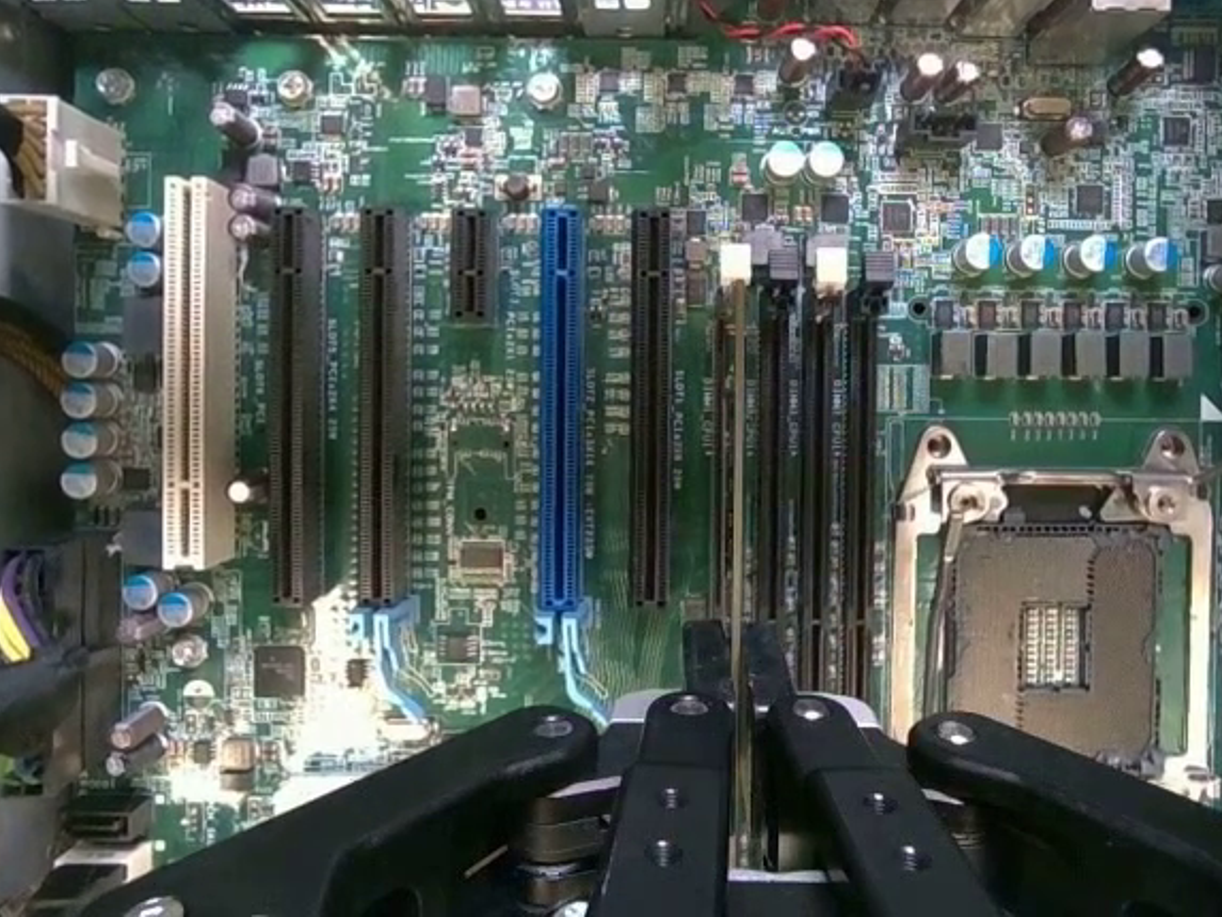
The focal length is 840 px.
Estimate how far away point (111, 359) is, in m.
0.190
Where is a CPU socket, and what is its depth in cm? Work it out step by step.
Position in the image: (1056, 642)
Edge pixels: (893, 610), (1210, 613)
Apparent size = √((1210 - 893)² + (613 - 610)²) = 317 px
Real size ≈ 7.6 cm
Depth = focal length × real size / apparent size = 840 × 7.6 / 317 = 20.1 cm
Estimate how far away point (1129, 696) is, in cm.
19.6
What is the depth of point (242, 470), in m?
0.192
